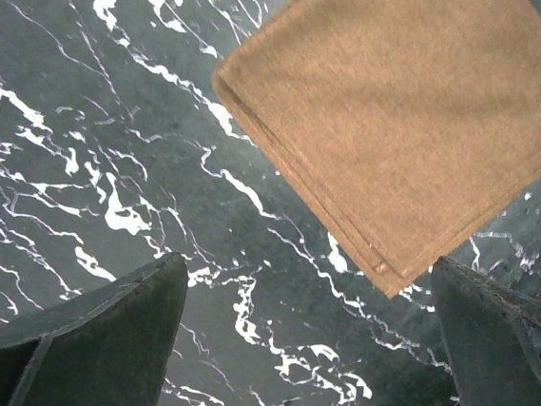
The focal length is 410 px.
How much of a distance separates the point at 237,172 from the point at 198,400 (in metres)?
0.224

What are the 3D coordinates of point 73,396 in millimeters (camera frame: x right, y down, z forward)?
(-38, 38, 83)

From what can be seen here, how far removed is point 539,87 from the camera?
12.39 inches

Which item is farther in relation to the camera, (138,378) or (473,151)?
(473,151)

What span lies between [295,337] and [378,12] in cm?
29.1

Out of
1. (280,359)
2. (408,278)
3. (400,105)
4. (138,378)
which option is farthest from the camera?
(280,359)

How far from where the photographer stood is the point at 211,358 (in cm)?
39.1

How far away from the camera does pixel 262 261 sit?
37.3 cm

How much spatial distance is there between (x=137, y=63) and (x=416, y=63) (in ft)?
0.757

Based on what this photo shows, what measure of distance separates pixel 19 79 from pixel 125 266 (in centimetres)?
17.9

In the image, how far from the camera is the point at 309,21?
33.0 centimetres

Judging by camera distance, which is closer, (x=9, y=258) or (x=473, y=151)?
(x=473, y=151)

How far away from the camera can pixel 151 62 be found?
1.162ft

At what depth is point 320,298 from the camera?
37.4cm

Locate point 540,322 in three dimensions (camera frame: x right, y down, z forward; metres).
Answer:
(0.055, 0.024, 0.078)

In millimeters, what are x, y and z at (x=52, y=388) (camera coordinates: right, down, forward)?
(-39, 33, 77)

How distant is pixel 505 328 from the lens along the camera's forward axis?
0.281 feet

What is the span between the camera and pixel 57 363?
78 millimetres

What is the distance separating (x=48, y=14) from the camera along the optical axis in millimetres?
355

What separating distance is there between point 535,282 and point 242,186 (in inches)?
11.15

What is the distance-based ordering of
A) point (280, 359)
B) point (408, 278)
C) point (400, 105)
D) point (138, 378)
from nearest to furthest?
1. point (138, 378)
2. point (400, 105)
3. point (408, 278)
4. point (280, 359)

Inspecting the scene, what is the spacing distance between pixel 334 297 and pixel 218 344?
118mm

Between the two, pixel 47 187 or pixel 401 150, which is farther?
pixel 47 187
